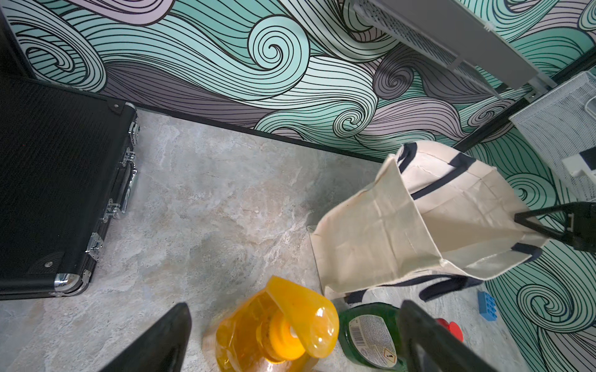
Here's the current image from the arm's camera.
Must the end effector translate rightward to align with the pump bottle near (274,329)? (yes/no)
No
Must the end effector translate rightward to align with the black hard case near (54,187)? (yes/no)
No
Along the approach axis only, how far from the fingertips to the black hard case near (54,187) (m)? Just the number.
0.183
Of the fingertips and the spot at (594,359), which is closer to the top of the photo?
The fingertips
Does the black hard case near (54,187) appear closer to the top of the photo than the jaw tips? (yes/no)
Yes
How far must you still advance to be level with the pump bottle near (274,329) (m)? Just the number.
0.031
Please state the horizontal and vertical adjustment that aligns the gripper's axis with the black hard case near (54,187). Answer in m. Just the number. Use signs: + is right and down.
[-0.314, 0.031]
